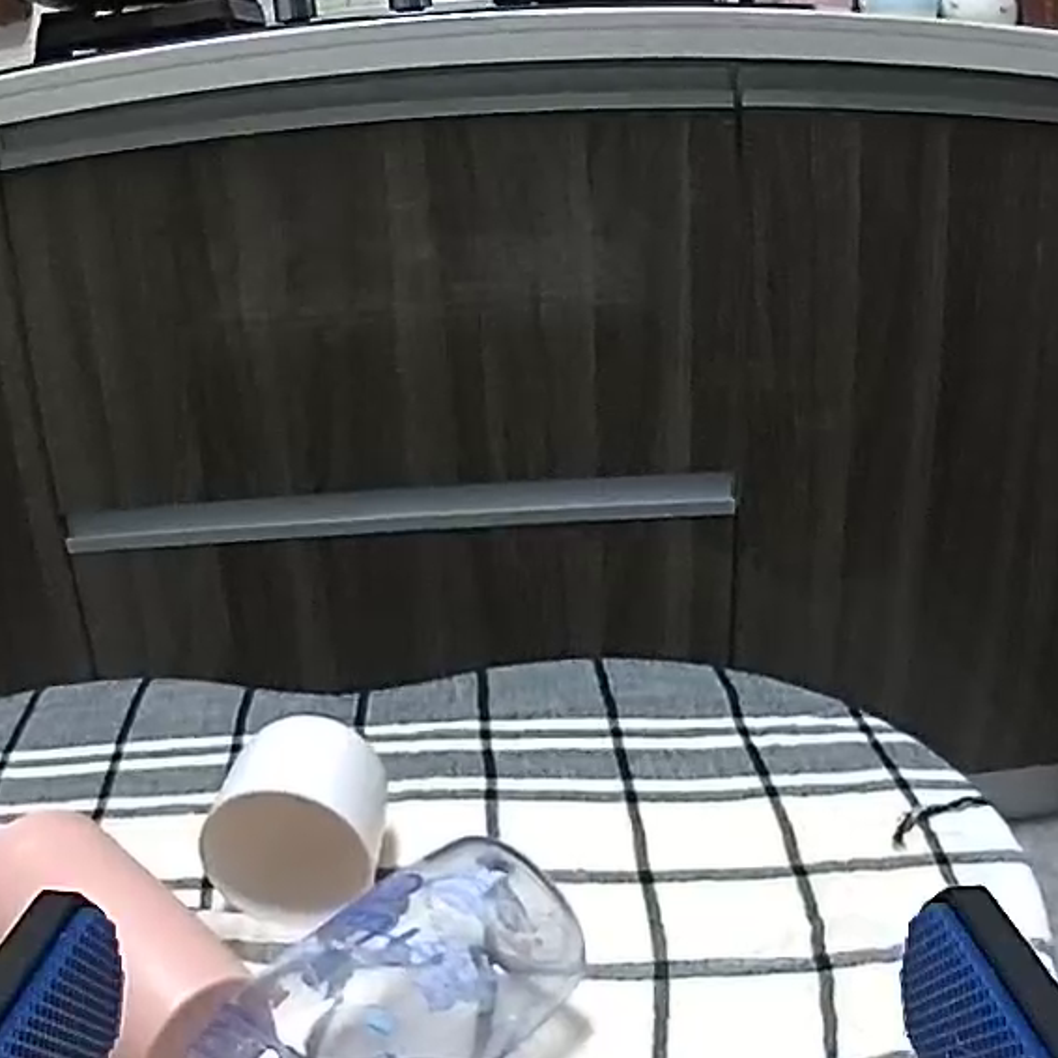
Measured across, the white cup near <290, 834> comes to 63 mm.
Depth comparison of the white cup near <290, 834> and the pink cup near <176, 969>: the farther is the white cup.
